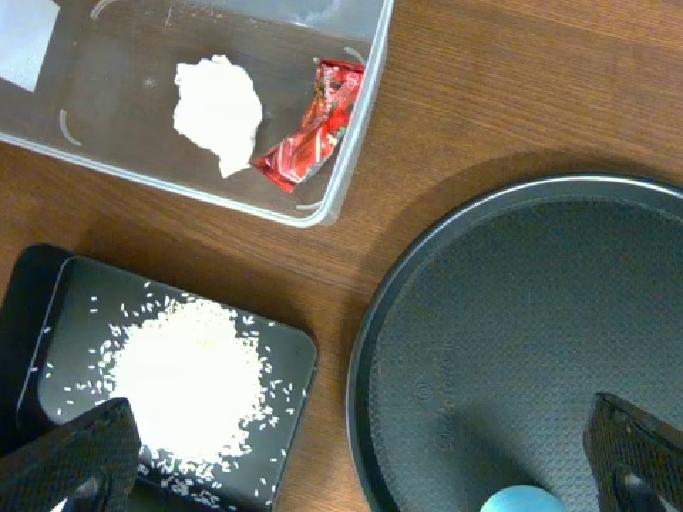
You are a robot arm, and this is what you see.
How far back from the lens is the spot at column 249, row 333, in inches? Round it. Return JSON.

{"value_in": 16}

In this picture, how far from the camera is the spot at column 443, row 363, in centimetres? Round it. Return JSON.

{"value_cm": 37}

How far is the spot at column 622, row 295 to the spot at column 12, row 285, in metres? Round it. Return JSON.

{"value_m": 0.51}

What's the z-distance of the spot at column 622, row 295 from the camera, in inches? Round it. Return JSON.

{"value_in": 14}

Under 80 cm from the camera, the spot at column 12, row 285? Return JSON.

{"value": true}

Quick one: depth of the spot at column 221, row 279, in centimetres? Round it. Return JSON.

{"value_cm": 41}

